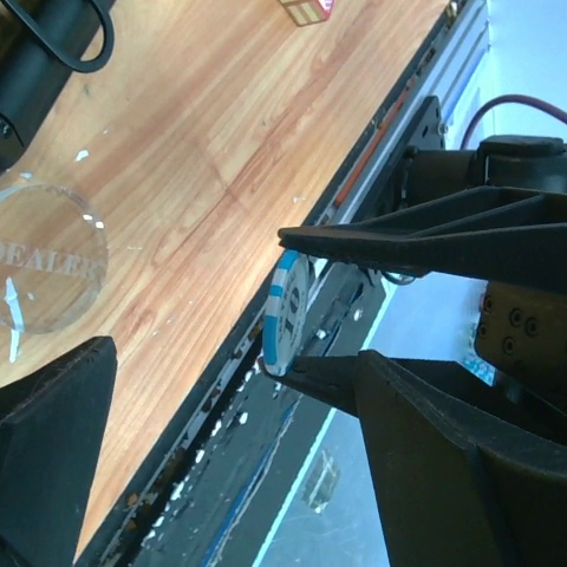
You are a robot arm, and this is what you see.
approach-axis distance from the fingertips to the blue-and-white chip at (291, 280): 1.6 cm
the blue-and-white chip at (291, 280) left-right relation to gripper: Right
